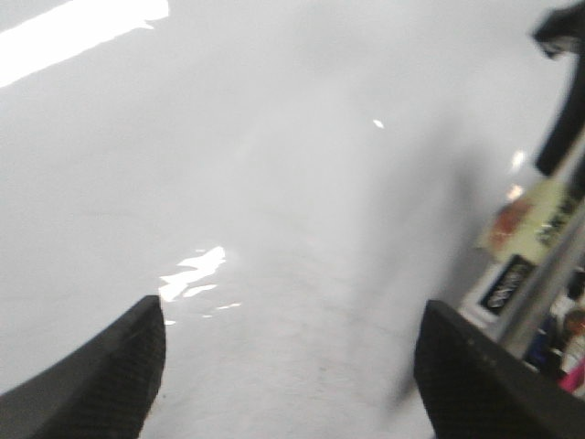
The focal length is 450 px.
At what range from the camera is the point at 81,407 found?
71 mm

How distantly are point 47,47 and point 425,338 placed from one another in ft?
0.644

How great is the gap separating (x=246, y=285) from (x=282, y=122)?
0.092m

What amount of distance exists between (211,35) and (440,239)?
0.180m

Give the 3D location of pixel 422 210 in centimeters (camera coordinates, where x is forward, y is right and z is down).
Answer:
(28.1, 8.1, 0.6)

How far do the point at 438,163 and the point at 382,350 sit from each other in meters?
0.125

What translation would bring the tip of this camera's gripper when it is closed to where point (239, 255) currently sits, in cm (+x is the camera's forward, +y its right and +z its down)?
(10.8, -2.6, -0.6)

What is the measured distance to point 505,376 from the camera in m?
0.081

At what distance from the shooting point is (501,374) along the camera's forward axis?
0.266ft

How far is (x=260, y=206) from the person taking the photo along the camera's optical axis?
0.770 feet

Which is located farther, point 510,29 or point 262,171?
point 510,29

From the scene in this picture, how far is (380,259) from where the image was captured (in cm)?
26.0

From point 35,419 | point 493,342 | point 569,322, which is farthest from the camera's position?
point 569,322

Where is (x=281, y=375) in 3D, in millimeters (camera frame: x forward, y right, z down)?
(220, -5, 84)

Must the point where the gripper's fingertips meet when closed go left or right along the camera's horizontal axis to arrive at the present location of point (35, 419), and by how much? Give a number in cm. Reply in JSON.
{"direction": "left", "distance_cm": 3.5}

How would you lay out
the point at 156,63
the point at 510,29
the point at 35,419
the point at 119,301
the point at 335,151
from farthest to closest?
the point at 510,29
the point at 335,151
the point at 156,63
the point at 119,301
the point at 35,419

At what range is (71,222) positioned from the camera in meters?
0.194

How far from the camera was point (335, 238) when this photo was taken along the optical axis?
0.251 meters

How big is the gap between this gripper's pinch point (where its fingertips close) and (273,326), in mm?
112

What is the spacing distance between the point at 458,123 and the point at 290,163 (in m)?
0.132

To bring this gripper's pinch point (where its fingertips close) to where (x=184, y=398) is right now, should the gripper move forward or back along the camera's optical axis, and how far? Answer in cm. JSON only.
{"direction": "forward", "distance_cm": 8.3}

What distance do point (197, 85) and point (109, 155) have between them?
0.058 m

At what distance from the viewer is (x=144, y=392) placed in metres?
0.100

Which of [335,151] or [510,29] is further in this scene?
[510,29]

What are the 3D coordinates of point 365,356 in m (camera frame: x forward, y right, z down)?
(0.240, 0.038, 0.082)

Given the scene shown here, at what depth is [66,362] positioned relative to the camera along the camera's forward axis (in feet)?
0.258

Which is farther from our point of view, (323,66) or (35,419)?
(323,66)
